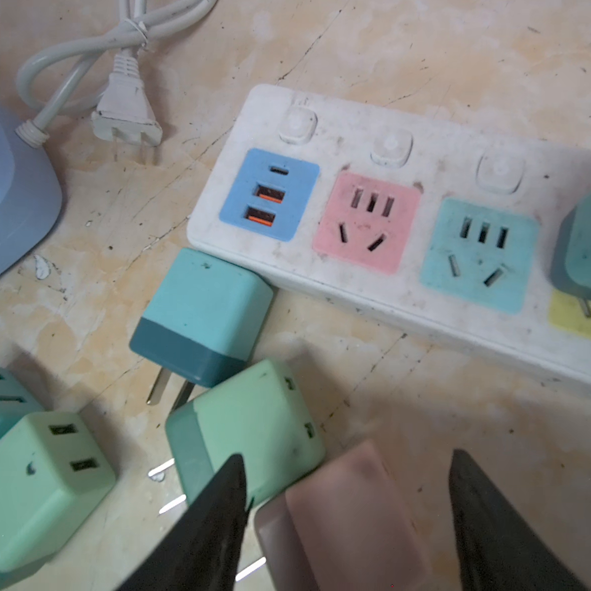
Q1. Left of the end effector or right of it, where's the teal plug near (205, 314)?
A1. left

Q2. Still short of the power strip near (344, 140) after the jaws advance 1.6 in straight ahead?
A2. yes

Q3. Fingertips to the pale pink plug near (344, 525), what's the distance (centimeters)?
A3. 2.1 cm

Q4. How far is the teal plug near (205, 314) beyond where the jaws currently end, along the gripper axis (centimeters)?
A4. 5.0 cm

